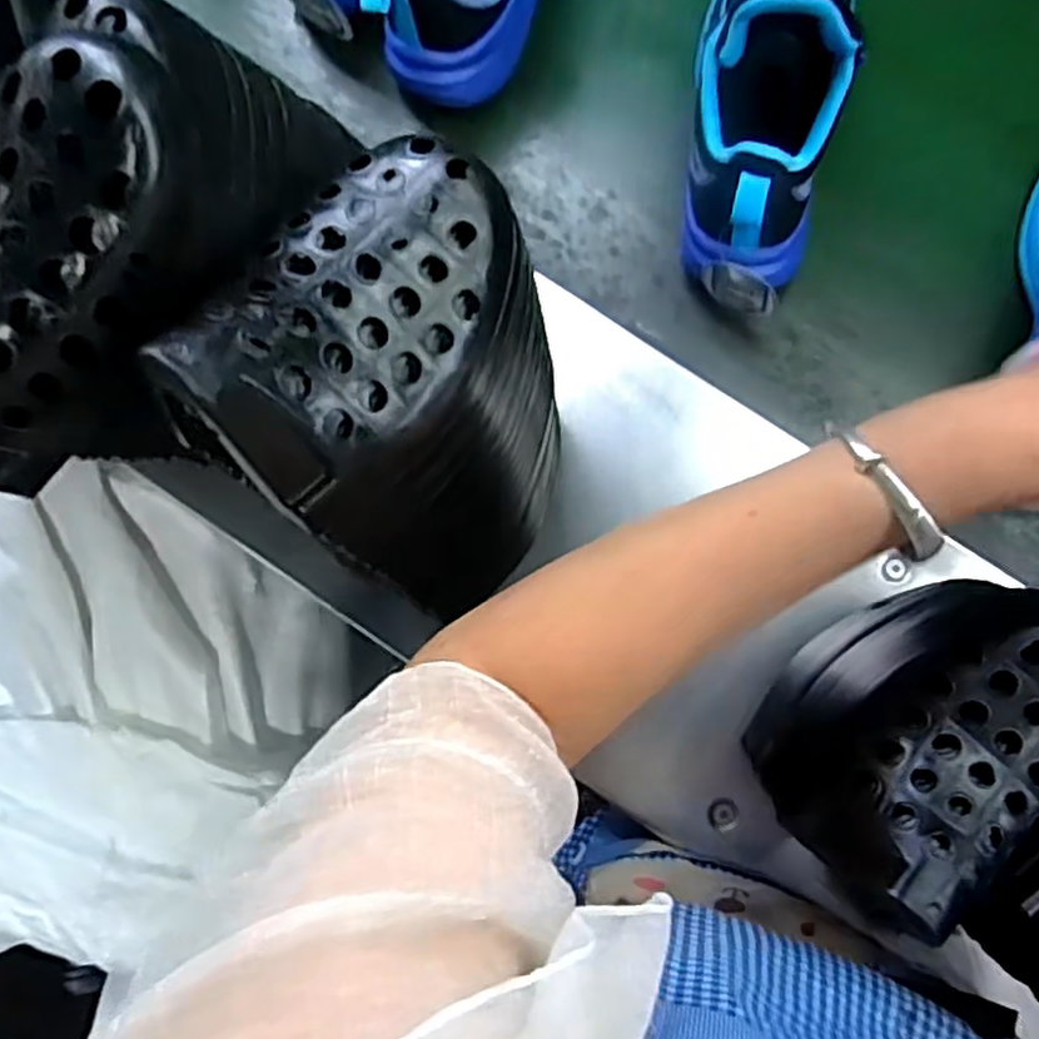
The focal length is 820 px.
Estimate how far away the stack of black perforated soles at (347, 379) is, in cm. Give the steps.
Opposite edges: (270, 244), (533, 541)
Physical span ≈ 17.5 cm
Apparent span = √((533 − 270)² + (541 − 244)²) = 397 px
Depth = focal length × physical span ÷ apparent span = 820 × 17.5 ÷ 397 = 36.1 cm
